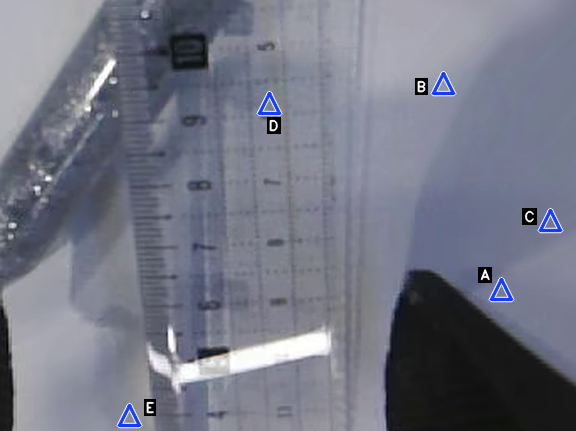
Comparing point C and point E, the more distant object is point E.
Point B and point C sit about 0.026 m from each other.
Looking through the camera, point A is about 0.132 m away.
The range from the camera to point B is 0.122 m.
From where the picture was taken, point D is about 0.121 m away.
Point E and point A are 0.066 m apart.
